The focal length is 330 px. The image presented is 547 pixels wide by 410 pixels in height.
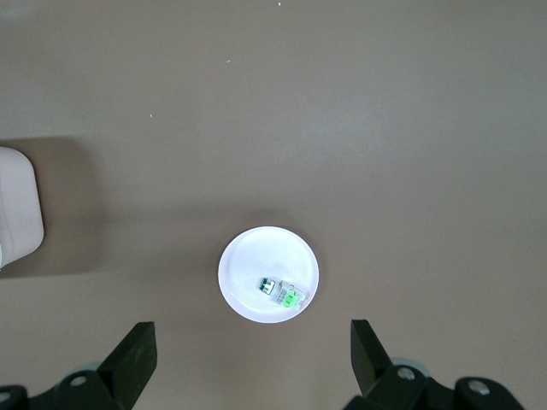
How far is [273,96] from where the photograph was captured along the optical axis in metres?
0.576

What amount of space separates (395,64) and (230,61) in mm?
284

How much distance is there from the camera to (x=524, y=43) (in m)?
0.557

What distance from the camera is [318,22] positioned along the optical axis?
1.829 ft

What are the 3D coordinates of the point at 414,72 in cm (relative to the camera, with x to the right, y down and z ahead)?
(24.0, -23.1, 56.6)

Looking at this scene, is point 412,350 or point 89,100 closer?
point 89,100

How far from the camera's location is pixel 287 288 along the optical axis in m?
0.600

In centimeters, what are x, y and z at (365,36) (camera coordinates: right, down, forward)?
(15.3, -29.0, 55.9)

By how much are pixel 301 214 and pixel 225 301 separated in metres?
0.221

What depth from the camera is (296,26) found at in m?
0.559

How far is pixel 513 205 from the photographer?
0.594m

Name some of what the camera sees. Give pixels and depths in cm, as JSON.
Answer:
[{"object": "pink plate", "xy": [249, 255], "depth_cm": 60.5}]

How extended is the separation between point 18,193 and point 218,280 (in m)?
0.360

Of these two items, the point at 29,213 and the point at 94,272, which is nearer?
the point at 29,213

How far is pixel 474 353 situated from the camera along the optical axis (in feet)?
2.077

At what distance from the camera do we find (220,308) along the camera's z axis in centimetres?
63.0

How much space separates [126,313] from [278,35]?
582 mm
